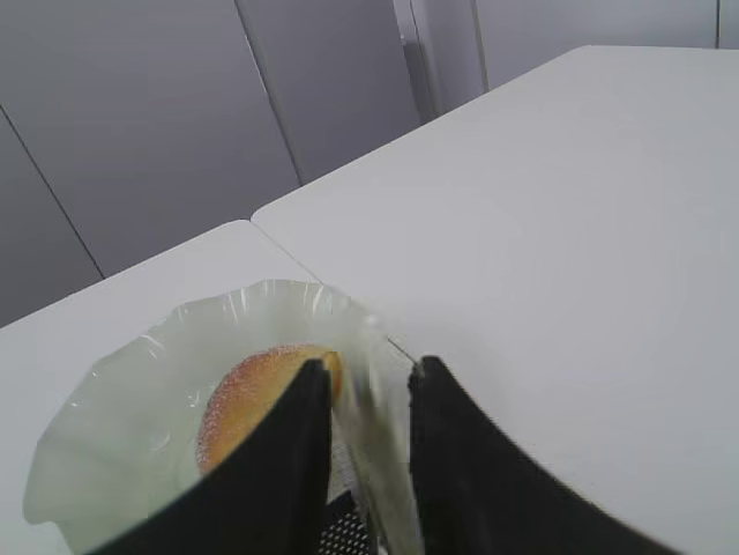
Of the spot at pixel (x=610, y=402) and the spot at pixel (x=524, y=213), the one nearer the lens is the spot at pixel (x=610, y=402).
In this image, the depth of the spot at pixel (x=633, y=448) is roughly 29.9 cm.
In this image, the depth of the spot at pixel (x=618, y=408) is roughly 32.3 cm.
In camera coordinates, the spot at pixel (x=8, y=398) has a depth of 49.9 cm.
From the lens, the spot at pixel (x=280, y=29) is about 105.3 cm away.
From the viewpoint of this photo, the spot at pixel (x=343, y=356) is 37.0 cm away.
